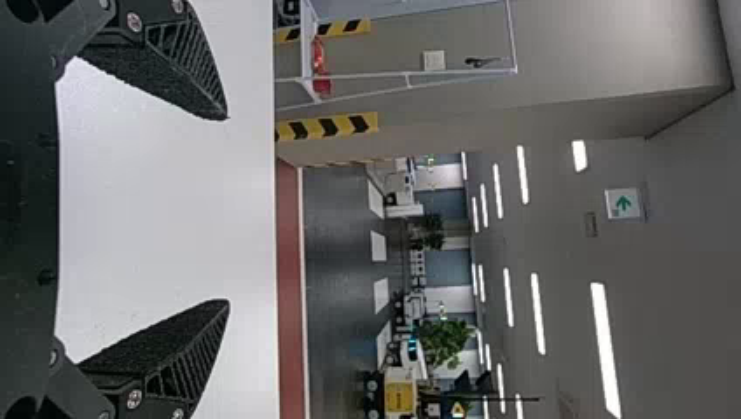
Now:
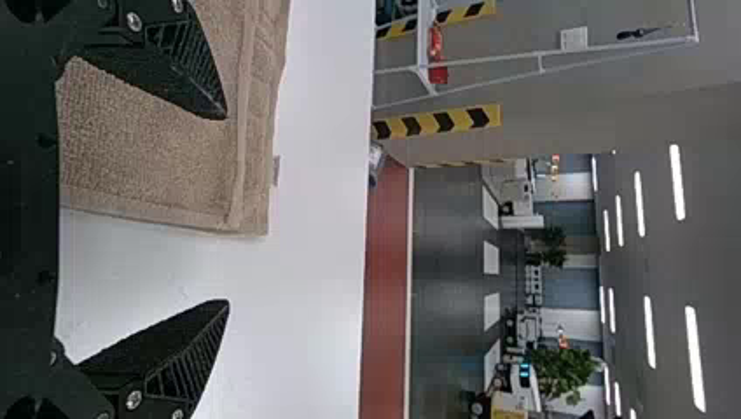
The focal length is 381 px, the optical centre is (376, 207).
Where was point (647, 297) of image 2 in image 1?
[506, 269]
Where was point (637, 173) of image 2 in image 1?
[495, 165]
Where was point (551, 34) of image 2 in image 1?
[416, 54]
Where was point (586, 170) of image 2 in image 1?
[457, 161]
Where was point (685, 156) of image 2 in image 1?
[528, 153]
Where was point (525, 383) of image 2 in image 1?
[413, 356]
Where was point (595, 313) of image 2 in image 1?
[469, 287]
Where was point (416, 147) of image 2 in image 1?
[304, 149]
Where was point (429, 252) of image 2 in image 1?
[321, 245]
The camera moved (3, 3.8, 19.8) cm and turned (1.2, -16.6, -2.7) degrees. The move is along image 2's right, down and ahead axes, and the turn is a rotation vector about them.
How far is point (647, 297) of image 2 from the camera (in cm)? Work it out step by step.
Match in image 1: (506, 269)
Lens distortion: small
With the camera's turn undone = (506, 269) rotated by (-1.2, 16.6, 2.7) degrees = (644, 298)
Parallax in x = 644 - 647 = -3 px, too small to triangulate
Depth ≈ 683.6 cm
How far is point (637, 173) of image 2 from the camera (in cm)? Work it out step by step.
Match in image 1: (495, 165)
Lens distortion: small
With the camera's turn undone = (495, 165) rotated by (-1.2, 16.6, 2.7) degrees = (634, 177)
Parallax in y = 177 - 173 = 4 px, too small to triangulate
Depth ≈ 732.4 cm
